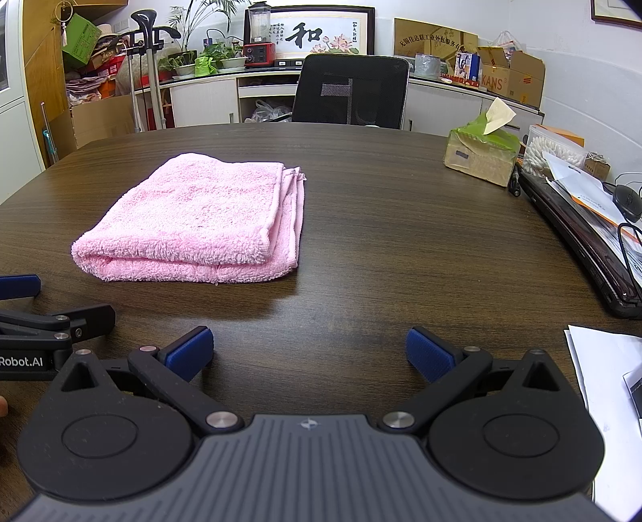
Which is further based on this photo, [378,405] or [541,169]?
[541,169]

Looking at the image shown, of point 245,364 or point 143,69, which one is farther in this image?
point 143,69

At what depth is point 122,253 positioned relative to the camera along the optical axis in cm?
16.8

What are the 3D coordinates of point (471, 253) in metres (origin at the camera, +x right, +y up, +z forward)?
(0.124, 0.008, 0.209)

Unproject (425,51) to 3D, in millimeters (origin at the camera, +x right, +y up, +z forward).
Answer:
(708, 1315, 1410)

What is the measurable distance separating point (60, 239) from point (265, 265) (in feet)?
0.782

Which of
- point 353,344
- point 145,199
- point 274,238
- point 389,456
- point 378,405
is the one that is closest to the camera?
point 389,456

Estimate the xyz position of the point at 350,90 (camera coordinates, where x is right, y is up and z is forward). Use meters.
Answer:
(0.137, 0.613, 0.928)

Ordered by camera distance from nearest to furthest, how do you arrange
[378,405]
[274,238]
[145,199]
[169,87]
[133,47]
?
[378,405]
[274,238]
[145,199]
[133,47]
[169,87]

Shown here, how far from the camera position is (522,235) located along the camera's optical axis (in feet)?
0.759

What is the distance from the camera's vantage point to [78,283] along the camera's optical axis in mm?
179

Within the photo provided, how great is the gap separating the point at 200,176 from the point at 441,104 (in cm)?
137.8

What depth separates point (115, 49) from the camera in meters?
1.326

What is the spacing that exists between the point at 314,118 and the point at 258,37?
90.7 cm

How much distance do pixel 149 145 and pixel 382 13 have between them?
5.804 feet

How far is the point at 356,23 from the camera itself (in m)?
1.380

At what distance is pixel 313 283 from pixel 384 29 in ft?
6.421

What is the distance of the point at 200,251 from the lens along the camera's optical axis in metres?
0.165

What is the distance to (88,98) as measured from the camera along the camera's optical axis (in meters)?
1.328

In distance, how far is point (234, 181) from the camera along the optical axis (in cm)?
24.7

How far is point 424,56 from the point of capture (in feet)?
3.780

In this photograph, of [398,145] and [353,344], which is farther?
[398,145]

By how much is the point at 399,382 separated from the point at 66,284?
244 millimetres
